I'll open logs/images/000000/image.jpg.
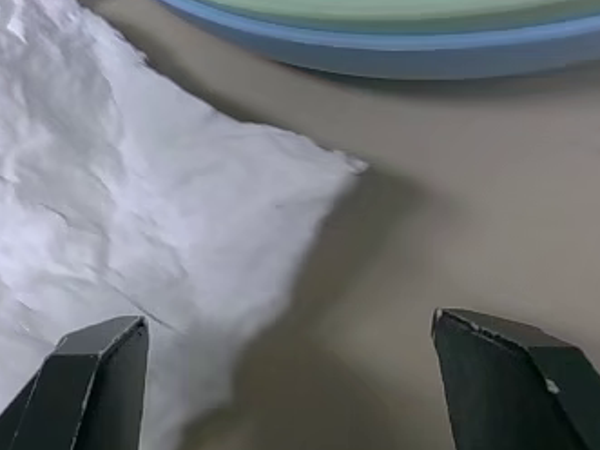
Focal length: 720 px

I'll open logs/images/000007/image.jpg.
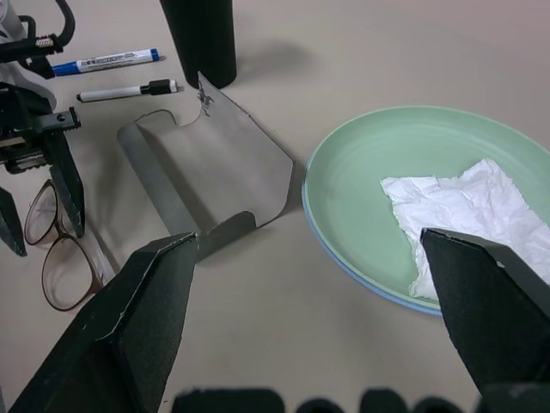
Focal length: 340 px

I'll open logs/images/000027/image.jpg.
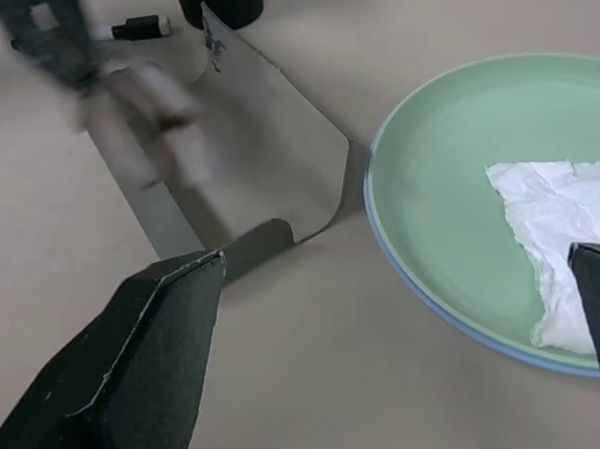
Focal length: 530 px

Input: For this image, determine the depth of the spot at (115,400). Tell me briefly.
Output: Roughly 2.5in from the viewpoint.
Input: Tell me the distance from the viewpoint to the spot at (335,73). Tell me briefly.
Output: 13.7in from the camera.
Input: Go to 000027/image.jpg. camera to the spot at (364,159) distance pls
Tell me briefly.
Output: Roughly 11.9in from the viewpoint.
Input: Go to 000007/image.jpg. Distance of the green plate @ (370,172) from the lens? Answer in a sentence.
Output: That's 11.3in.
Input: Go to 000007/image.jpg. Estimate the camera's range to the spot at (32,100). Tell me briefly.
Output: 9.3in.
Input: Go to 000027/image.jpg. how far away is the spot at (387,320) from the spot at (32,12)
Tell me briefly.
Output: About 7.7in apart.
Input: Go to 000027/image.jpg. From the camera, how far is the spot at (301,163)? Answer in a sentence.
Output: Its depth is about 12.0in.
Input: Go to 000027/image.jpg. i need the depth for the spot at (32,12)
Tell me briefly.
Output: Maybe 8.2in.
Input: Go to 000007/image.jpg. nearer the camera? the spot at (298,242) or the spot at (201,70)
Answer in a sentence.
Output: The spot at (298,242) sits closer.
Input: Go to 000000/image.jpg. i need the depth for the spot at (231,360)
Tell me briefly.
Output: Around 4.8in.
